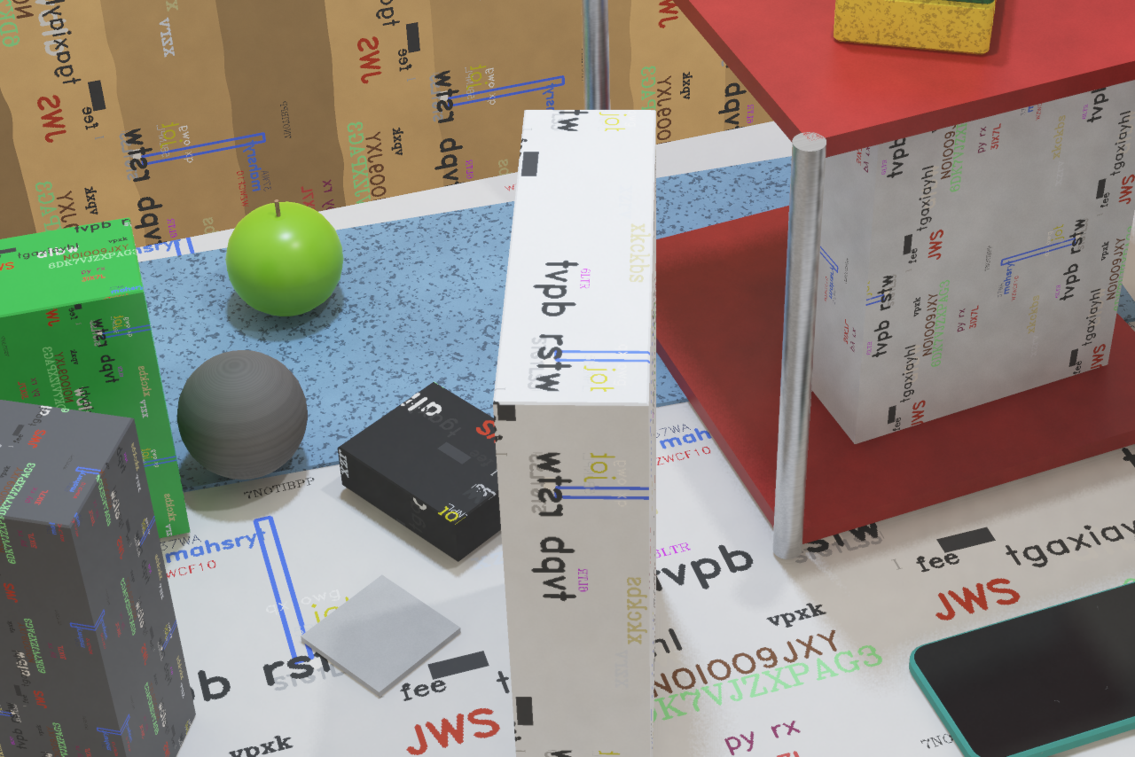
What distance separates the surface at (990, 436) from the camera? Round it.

roughly 112 cm

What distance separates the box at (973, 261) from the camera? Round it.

roughly 107 cm

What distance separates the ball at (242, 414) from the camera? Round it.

roughly 108 cm

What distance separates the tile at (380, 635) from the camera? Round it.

roughly 104 cm

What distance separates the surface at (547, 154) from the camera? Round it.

roughly 87 cm

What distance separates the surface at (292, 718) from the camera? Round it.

roughly 101 cm

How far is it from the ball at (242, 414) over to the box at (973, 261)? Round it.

roughly 37 cm

